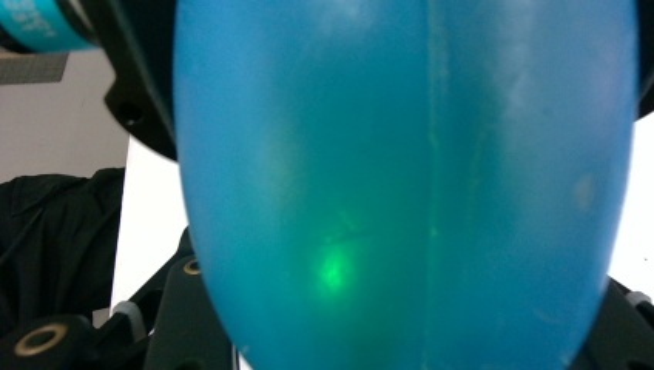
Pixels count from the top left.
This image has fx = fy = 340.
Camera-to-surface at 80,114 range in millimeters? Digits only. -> 1039
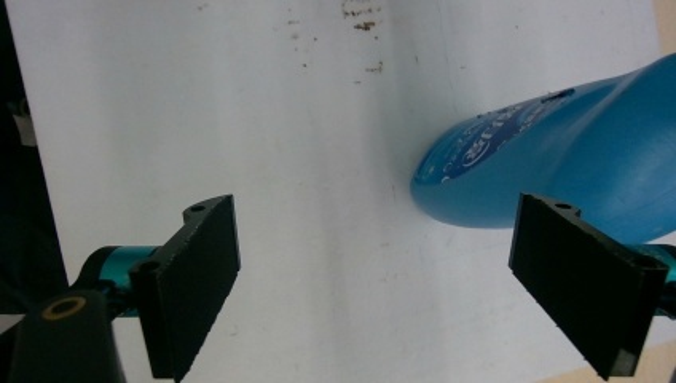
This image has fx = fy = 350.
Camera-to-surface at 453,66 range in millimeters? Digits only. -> 276
